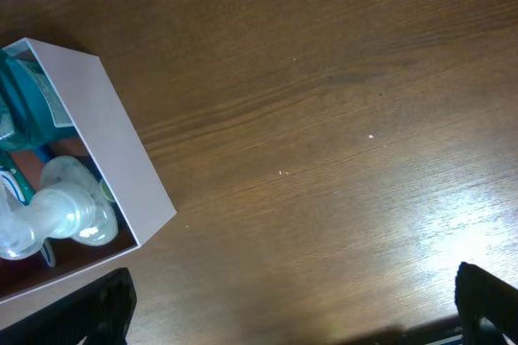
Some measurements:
From the end effector fingertips to the teal bottle seen at (24, 121) it is 243 mm.
